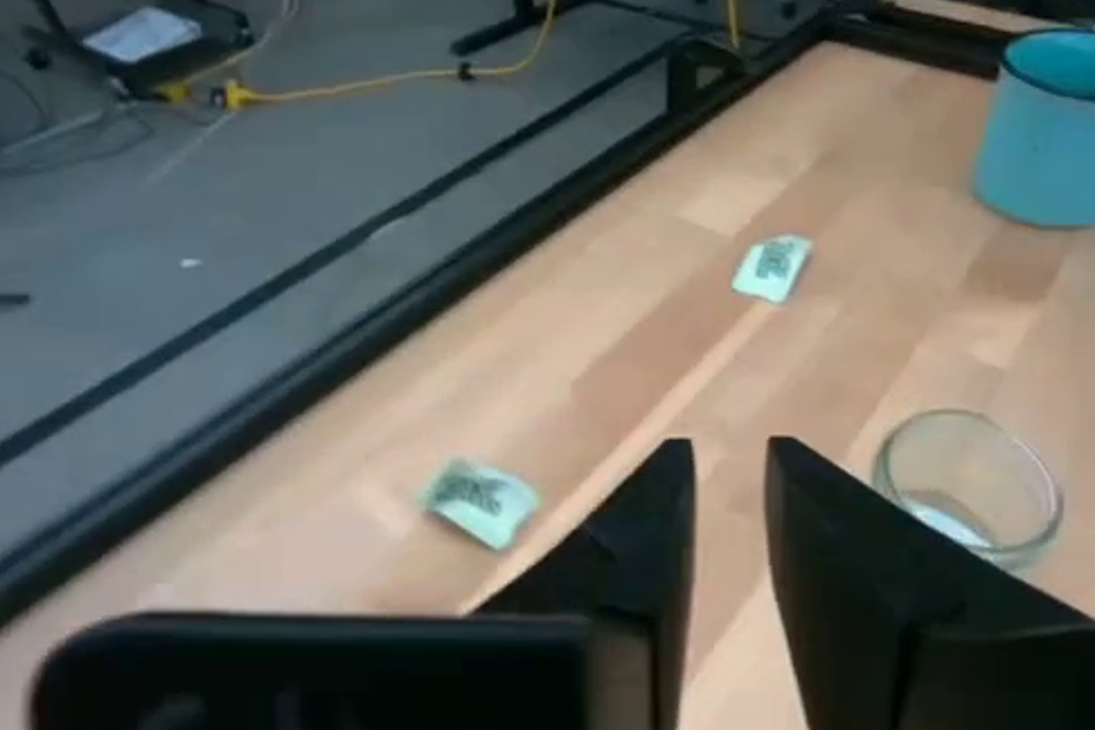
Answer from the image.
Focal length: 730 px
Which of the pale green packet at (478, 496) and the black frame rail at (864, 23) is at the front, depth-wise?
The pale green packet.
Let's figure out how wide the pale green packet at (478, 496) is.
0.031 metres.
